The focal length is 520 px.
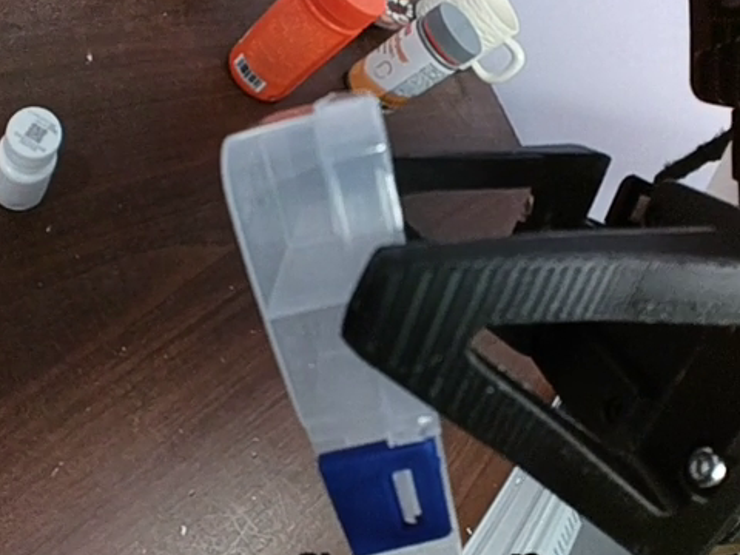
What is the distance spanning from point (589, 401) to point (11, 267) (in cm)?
24.4

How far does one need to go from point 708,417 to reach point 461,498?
1.082ft

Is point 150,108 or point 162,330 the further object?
point 150,108

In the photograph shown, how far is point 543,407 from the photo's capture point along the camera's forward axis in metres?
0.07

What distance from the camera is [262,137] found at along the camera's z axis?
2.78 inches

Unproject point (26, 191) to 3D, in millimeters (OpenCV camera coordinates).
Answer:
(-157, -41, 202)

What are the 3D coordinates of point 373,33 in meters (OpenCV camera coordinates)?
(0.000, -0.244, 0.481)

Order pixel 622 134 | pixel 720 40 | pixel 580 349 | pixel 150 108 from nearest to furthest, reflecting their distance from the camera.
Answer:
pixel 720 40 < pixel 580 349 < pixel 150 108 < pixel 622 134

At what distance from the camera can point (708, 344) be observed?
7.6cm

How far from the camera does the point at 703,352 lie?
7.7 cm

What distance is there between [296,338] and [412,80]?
35.9 centimetres

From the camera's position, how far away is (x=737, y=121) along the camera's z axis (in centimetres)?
9.9

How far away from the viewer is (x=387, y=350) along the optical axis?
6.8cm

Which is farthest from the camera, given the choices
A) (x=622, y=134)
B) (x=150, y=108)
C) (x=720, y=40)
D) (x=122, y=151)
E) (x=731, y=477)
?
(x=622, y=134)

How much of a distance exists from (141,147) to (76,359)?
126mm

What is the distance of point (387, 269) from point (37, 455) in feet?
0.69

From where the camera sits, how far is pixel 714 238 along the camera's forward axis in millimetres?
68

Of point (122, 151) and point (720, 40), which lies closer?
point (720, 40)

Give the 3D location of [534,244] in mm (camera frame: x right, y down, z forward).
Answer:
(22, -5, 67)

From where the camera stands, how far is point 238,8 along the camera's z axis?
361 mm

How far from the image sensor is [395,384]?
6.9 cm

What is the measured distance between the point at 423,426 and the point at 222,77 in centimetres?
32.1

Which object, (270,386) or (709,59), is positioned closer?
(709,59)
